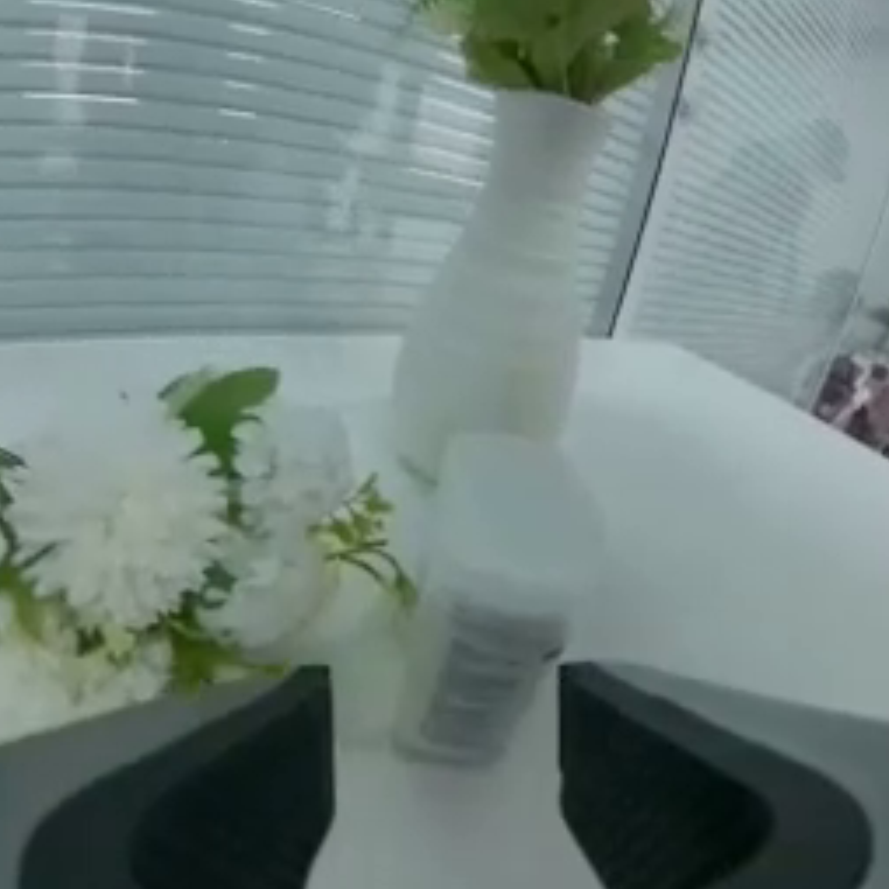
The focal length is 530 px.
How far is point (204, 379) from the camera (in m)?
0.15
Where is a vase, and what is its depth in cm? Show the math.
Position in the image: (505, 285)
Edges: (434, 277), (581, 307)
Size in the image = √((581 − 434)² + (307 − 277)²) = 150 px
Physical size ≈ 7.6 cm
Distance from the camera = focal length × physical size ÷ size in the image = 530 × 7.6 ÷ 150 = 26.9 cm
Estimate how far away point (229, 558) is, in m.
0.14
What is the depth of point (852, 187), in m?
1.05
